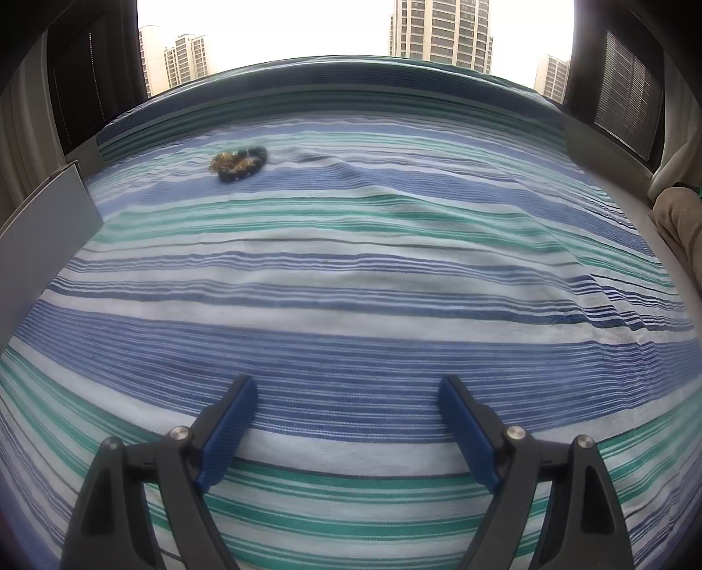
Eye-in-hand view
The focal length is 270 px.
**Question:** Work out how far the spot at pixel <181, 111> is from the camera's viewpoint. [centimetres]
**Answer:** 41.4 cm

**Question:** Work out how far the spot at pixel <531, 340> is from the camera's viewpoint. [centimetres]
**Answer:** 13.5 cm

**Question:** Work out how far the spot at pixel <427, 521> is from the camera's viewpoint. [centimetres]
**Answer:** 8.2 cm

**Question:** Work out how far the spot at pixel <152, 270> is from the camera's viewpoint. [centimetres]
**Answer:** 17.4 cm

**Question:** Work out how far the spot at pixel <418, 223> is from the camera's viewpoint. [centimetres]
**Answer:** 20.1 cm

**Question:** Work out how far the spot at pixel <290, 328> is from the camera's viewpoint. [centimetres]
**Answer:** 14.3 cm

